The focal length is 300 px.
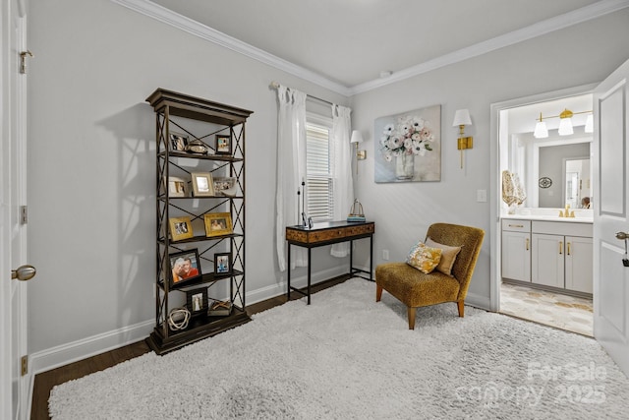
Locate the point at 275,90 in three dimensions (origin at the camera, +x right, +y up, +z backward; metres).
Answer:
(-0.43, 1.33, -3.37)

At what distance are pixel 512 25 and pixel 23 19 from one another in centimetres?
357

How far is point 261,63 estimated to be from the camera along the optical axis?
325 centimetres

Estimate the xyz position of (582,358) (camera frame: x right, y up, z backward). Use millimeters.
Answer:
(1909, -1058, -2156)

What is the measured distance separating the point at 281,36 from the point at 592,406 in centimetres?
354

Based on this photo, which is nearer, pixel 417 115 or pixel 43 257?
pixel 43 257

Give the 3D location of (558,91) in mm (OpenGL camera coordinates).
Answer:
(2145, 1036, -2656)

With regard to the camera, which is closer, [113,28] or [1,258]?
[1,258]

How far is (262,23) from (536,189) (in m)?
4.15

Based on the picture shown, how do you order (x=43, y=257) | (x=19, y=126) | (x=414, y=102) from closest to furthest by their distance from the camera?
1. (x=19, y=126)
2. (x=43, y=257)
3. (x=414, y=102)

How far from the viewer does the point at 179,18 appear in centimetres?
256

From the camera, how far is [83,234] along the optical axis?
2168 millimetres

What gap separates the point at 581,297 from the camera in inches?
137

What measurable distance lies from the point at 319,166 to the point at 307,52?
1.34 meters

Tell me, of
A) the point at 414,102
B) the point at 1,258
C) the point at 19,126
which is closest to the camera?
the point at 1,258

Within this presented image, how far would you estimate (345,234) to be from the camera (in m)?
3.56

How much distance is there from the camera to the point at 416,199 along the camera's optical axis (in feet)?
12.0

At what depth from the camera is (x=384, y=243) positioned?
158 inches

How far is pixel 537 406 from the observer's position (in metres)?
1.68

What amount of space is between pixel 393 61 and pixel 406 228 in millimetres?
1964

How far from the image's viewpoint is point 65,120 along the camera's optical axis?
2082 millimetres

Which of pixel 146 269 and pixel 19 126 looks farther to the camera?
pixel 146 269

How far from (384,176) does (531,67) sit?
1.81m
